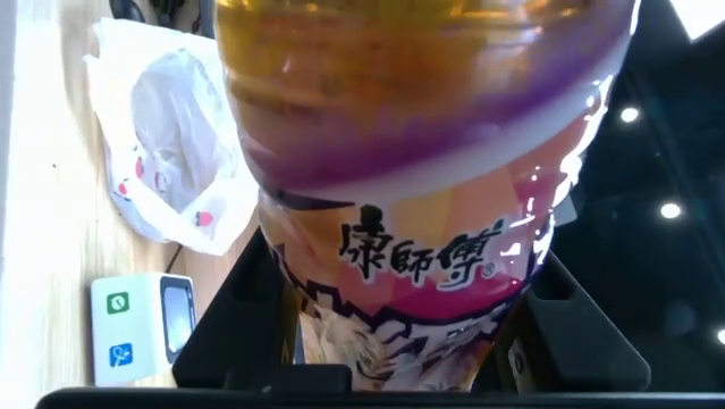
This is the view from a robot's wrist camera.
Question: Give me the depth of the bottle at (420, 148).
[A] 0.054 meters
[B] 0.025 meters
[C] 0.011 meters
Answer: [A]

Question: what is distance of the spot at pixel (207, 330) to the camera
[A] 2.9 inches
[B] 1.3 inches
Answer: [A]

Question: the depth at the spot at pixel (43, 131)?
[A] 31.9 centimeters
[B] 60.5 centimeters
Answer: [A]

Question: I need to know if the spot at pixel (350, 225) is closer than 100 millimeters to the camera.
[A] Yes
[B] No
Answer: [A]

